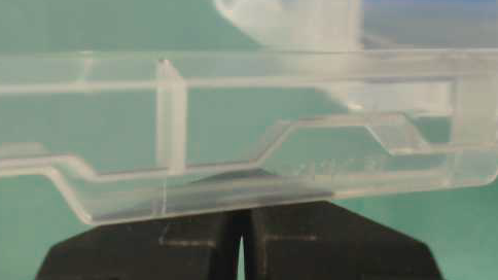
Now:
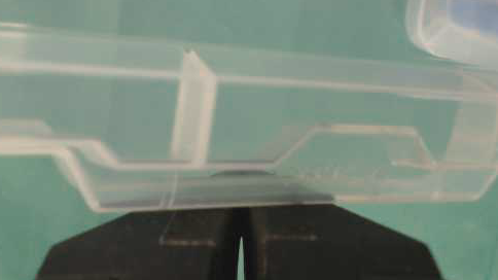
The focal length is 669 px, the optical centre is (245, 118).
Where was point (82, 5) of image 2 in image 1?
out of view
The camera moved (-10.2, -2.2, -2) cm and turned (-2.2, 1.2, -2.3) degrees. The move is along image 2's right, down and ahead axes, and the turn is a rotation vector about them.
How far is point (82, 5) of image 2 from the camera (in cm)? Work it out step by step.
Match in image 1: out of view, so can't triangulate
Depth ≈ 31.4 cm
